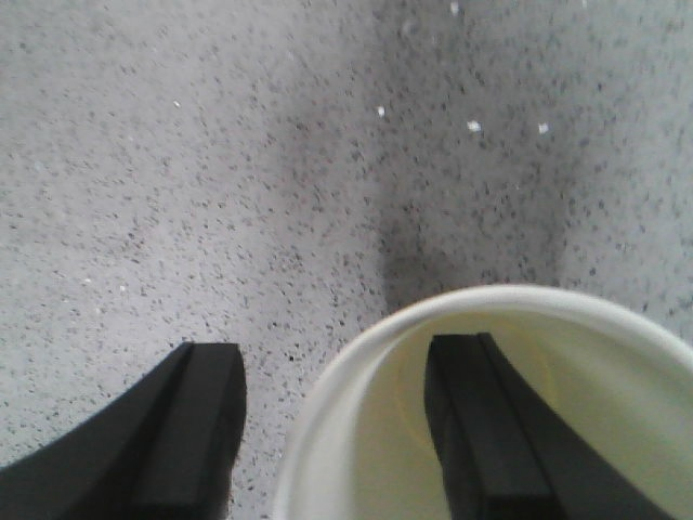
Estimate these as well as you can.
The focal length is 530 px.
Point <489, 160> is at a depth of 229 millimetres.
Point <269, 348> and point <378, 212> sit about 78 millimetres from each other.
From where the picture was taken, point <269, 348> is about 240 millimetres away.
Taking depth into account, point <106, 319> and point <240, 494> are 102 millimetres apart.
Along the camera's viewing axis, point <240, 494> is 238 millimetres out.
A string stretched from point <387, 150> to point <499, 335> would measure 95 millimetres.
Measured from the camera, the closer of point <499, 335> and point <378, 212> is point <499, 335>.
